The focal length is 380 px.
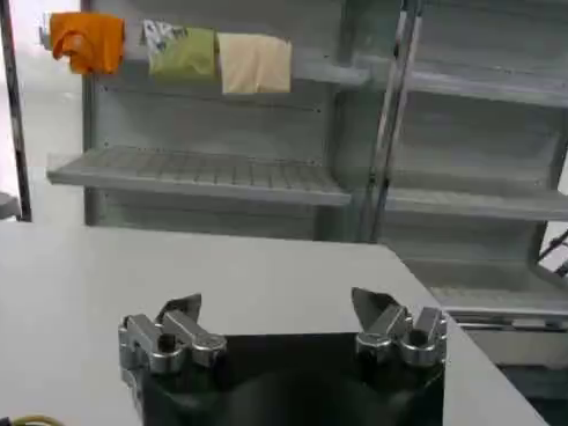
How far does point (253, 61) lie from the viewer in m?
1.040

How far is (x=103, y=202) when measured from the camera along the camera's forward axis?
1444 millimetres

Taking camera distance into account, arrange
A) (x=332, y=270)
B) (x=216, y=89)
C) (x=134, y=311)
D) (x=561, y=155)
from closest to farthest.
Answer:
(x=134, y=311), (x=332, y=270), (x=216, y=89), (x=561, y=155)

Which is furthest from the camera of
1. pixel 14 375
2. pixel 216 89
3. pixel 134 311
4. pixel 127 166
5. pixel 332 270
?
pixel 216 89

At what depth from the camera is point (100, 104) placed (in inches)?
53.93

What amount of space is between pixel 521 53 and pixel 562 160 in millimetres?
469

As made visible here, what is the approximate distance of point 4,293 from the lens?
16.04 inches

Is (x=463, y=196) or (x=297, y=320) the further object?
(x=463, y=196)

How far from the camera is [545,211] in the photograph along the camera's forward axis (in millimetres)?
1283

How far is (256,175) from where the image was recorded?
4.218ft

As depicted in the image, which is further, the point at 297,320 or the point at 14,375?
the point at 297,320

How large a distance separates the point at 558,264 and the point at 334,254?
62.80 inches

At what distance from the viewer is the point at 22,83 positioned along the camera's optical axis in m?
1.507

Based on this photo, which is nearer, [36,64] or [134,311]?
[134,311]

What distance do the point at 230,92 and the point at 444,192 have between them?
801mm

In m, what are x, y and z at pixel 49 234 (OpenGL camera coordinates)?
(-0.353, -0.032, -0.559)

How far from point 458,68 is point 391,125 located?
0.646m

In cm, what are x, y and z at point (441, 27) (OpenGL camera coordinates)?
(56.4, 66.6, -140.0)

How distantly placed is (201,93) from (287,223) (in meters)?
0.590

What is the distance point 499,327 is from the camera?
125.8cm

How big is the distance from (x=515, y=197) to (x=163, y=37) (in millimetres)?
1288

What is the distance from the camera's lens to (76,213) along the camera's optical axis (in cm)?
147.8

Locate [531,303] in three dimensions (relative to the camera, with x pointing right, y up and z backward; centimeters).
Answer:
(88.2, -32.4, -137.9)
